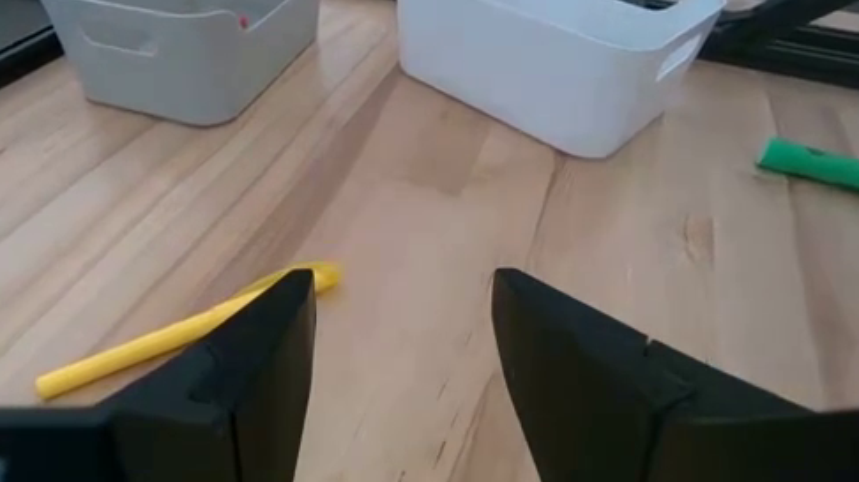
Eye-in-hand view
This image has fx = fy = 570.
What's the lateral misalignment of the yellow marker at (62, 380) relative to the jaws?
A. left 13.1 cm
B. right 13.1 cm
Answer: A. left 13.1 cm
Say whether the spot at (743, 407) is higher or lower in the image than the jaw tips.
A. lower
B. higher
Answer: A. lower
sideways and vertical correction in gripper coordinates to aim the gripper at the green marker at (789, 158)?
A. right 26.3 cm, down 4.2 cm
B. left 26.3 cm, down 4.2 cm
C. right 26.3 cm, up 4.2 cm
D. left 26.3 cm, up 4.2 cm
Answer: A. right 26.3 cm, down 4.2 cm
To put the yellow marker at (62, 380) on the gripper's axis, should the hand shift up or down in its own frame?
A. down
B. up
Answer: A. down
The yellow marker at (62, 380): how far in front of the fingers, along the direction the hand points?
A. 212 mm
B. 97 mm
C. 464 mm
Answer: B. 97 mm
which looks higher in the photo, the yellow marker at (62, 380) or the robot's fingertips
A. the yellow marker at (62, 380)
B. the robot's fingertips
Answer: B. the robot's fingertips
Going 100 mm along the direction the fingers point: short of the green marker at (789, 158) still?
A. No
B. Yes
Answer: B. Yes
